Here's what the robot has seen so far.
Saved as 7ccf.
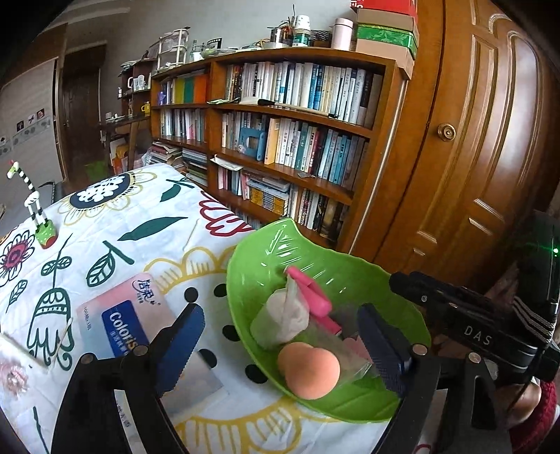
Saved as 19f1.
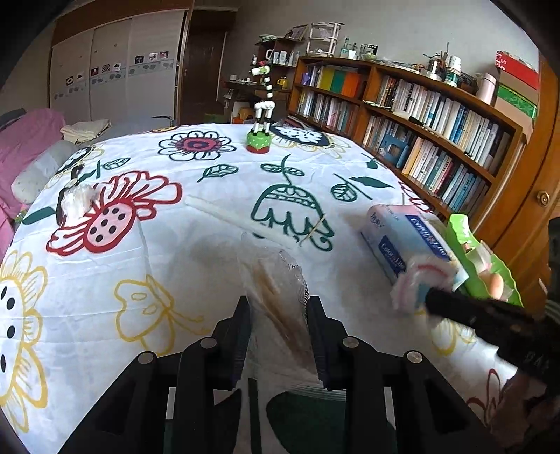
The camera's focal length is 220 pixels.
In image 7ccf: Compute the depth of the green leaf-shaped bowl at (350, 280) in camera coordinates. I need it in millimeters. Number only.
247

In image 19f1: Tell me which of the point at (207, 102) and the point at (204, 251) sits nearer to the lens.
point at (204, 251)

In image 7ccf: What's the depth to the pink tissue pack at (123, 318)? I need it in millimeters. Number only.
127

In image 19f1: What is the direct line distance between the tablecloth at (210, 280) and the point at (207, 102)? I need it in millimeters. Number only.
4727

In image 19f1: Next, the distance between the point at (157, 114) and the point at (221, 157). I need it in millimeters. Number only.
3396

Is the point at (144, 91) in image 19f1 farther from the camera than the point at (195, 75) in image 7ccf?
Yes

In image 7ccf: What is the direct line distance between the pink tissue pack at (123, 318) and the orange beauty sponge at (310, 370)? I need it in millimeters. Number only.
143

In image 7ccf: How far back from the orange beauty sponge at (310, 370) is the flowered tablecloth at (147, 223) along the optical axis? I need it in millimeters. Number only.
164

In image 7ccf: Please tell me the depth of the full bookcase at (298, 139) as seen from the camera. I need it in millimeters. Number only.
803

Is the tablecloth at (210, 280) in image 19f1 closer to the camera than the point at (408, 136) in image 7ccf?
Yes

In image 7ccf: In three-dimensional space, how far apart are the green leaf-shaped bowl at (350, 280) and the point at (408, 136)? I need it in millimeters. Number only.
746

